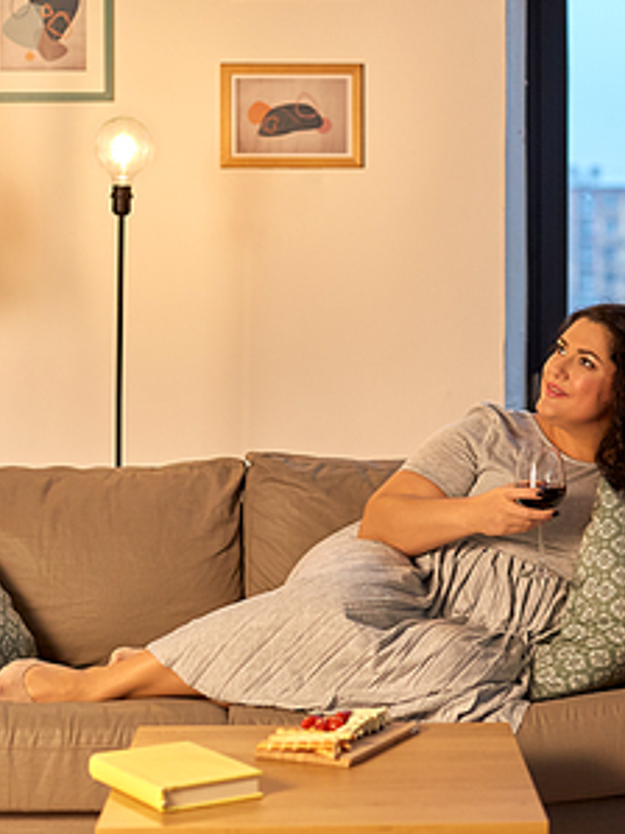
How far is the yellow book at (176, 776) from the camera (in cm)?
152.1
